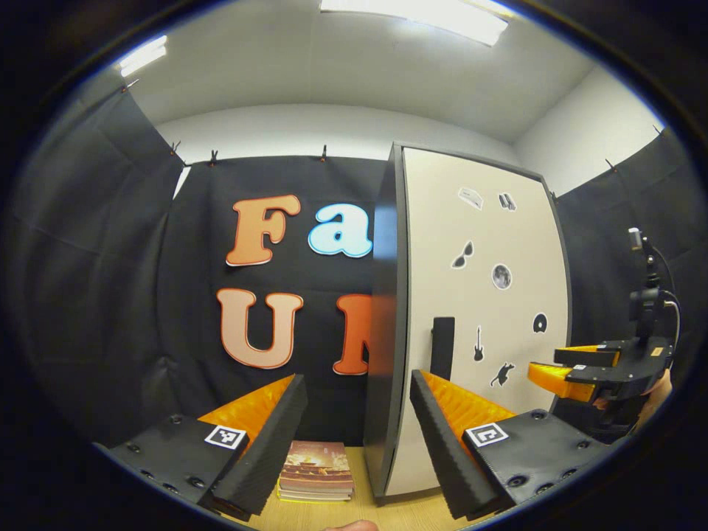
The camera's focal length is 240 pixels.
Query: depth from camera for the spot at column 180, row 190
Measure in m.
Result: I'd estimate 0.794 metres.
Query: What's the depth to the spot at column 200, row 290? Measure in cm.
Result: About 73.9 centimetres.
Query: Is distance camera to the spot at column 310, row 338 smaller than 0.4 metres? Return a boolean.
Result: false
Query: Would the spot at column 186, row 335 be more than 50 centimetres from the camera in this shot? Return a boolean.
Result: true
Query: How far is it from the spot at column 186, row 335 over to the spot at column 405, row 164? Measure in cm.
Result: 93.3 centimetres
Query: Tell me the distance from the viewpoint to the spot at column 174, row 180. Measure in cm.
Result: Maybe 78.9 centimetres.
